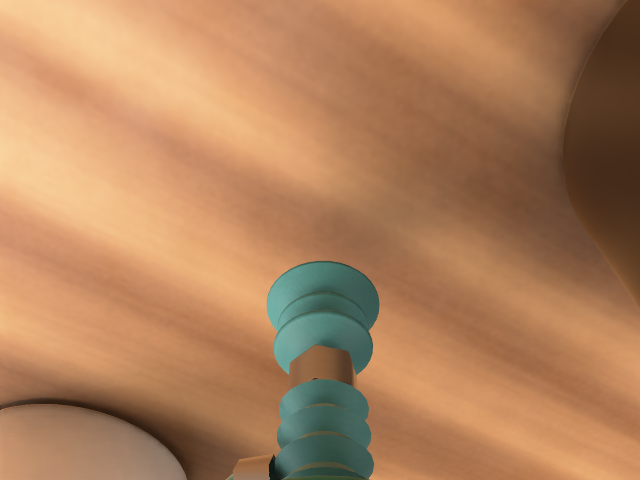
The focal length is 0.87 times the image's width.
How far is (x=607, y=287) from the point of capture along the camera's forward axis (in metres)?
0.161

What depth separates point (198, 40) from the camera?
124 millimetres

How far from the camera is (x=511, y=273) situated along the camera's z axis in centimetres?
15.9

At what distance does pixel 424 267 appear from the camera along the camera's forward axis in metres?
0.158

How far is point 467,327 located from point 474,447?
5.8 centimetres

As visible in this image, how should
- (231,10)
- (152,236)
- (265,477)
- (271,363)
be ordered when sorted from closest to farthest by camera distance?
(265,477) < (231,10) < (152,236) < (271,363)

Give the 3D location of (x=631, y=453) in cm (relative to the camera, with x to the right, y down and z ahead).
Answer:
(11.3, 7.7, 20.3)

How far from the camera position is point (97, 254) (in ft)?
0.509

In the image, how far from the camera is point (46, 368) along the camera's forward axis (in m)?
0.180

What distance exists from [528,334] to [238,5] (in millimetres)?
125

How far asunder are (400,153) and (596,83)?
45 millimetres

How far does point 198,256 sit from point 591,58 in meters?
0.108

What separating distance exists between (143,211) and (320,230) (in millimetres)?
47

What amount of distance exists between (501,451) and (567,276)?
7.9 centimetres

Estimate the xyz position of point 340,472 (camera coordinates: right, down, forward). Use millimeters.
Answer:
(3, 34, 82)

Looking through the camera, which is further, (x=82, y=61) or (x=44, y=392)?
(x=44, y=392)

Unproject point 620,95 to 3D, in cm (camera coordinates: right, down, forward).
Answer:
(5.7, -2.8, 10.7)

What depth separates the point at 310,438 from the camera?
0.086m

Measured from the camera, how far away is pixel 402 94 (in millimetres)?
130

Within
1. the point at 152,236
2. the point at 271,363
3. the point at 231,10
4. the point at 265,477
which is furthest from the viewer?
the point at 271,363

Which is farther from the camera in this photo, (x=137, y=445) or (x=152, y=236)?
(x=137, y=445)

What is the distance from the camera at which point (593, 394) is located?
0.186 m

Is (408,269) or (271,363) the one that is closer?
(408,269)
